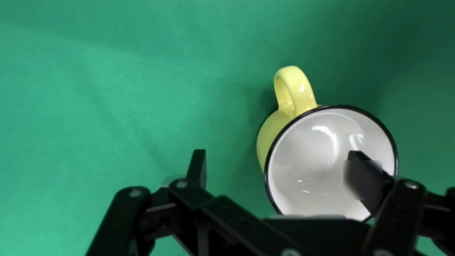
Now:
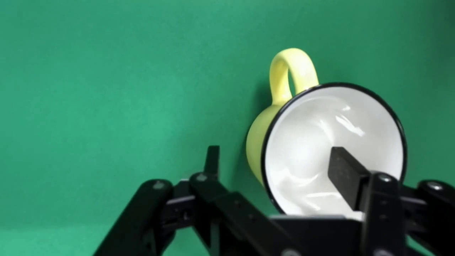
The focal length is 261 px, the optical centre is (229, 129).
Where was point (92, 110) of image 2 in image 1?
out of view
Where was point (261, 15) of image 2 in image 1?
out of view
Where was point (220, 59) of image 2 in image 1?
out of view
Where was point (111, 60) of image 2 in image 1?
out of view
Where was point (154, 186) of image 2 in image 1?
on the gripper
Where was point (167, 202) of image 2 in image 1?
on the gripper
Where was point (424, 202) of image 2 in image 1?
on the gripper
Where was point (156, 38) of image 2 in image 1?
out of view
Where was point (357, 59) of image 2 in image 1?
out of view
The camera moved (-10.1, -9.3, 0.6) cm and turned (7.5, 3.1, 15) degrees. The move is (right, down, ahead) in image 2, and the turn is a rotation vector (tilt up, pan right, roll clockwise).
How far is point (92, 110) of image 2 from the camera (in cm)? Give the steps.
Match in image 1: out of view, so can't triangulate
Depth by eye ~ 22.5 cm
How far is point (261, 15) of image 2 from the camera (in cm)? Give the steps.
Match in image 1: out of view, so can't triangulate
Depth by eye ~ 23.7 cm
